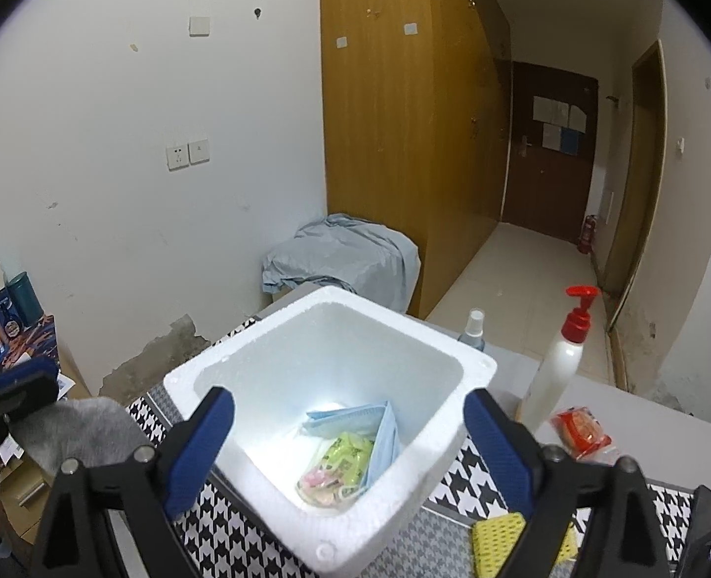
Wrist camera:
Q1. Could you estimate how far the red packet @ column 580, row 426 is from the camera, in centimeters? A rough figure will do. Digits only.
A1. 27

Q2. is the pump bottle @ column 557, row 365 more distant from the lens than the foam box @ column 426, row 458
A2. Yes

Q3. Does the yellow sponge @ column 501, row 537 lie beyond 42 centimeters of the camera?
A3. No

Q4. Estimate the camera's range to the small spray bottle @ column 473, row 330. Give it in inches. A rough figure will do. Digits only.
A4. 12

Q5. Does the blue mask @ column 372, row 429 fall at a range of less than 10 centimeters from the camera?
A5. No

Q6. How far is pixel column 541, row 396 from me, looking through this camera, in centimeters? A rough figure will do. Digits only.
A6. 25

